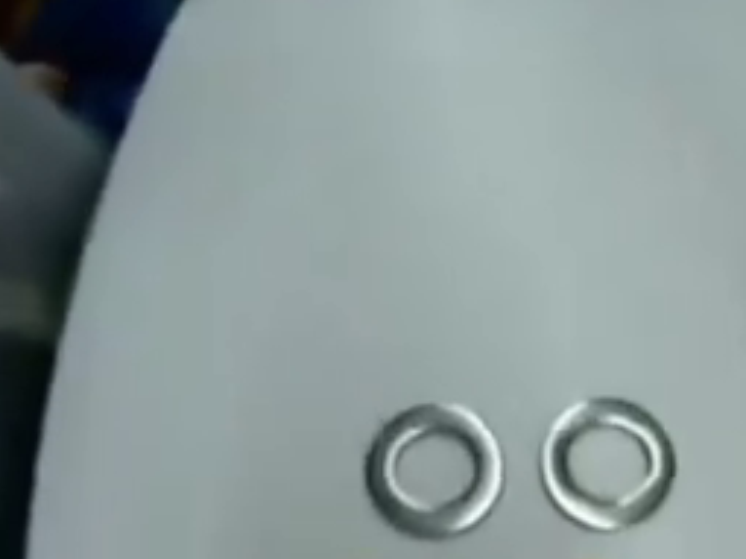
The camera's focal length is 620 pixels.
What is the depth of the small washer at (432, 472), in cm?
15.7
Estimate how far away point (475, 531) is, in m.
0.143
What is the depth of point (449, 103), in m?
0.236
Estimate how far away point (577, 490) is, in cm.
14.6
